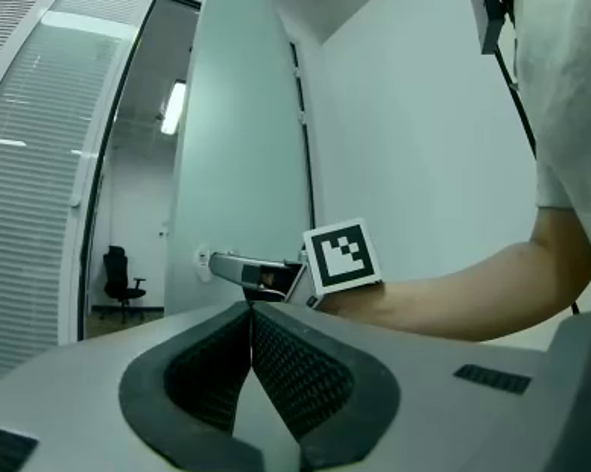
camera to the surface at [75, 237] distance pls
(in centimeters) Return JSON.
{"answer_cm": 45.4}
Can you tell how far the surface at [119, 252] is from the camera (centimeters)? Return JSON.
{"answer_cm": 54.6}
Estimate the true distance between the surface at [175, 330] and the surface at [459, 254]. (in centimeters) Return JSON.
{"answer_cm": 94.5}
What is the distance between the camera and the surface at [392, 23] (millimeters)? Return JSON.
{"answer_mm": 881}
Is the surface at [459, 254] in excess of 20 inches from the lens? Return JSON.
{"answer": true}
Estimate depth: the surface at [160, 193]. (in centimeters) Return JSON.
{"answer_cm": 63.7}
